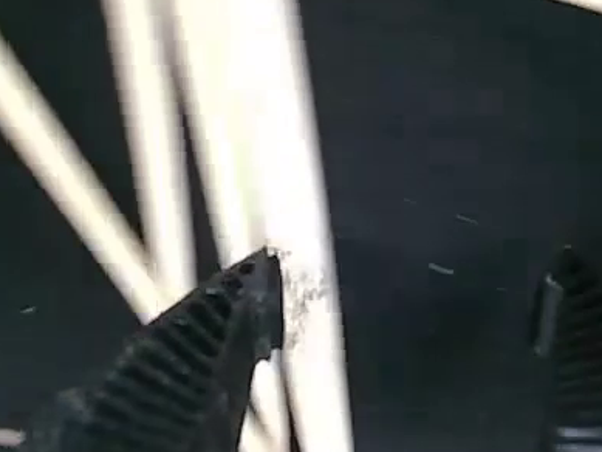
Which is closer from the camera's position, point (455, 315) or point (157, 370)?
point (157, 370)

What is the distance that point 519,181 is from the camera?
14.0 cm

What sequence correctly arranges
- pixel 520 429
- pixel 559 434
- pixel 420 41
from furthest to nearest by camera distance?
pixel 520 429, pixel 420 41, pixel 559 434

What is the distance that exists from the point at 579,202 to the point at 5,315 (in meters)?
0.13

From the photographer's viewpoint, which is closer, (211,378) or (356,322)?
(211,378)

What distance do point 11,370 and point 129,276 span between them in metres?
0.04

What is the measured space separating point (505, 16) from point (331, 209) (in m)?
0.05

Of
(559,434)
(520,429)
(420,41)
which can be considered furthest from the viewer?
(520,429)

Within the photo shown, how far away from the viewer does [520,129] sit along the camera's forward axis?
0.13 meters

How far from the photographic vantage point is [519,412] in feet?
0.56

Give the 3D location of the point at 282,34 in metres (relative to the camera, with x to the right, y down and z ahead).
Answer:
(-0.003, -0.036, 0.129)

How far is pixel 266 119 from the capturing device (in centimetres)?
13.8

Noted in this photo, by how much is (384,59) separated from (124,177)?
5.9 cm

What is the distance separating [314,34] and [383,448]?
107 mm

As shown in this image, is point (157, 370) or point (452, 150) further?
point (452, 150)

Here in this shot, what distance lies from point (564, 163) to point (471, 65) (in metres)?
0.03

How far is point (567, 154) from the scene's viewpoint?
5.38 inches

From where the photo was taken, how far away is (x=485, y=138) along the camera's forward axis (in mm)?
136

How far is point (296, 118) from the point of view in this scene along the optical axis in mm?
137

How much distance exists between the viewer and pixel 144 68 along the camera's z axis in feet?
0.44

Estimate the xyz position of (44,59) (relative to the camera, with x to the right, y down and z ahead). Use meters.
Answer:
(-0.049, -0.032, 0.135)

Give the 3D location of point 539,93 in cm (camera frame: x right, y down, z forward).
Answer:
(4.5, -2.5, 13.1)

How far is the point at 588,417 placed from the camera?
0.09 meters
